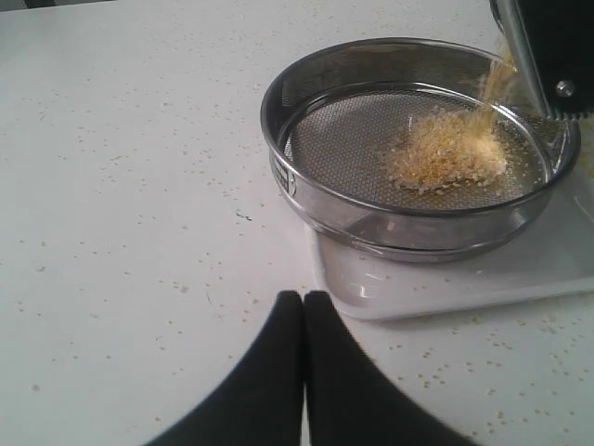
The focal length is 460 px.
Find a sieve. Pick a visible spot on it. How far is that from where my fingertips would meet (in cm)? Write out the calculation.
Where the fingertips would meet: at (302, 324), depth ~ 12.0 cm
Sieve: at (337, 109), depth ~ 38.9 cm
Ahead = object depth - fingertip depth = 38.9 - 12.0 = 26.9 cm
Right of the fingertips ~ 3.4 cm
Down from the fingertips ~ -11.1 cm
Total distance = sqrt(ahead**2 + right**2 + down**2) = sqrt(26.9**2 + 3.4**2 + (-11.1)**2) = 29.3 cm
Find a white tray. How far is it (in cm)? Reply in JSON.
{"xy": [548, 262], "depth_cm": 28.4}
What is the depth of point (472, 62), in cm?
36.8
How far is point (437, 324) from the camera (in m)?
0.261
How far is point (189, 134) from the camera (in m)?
0.404
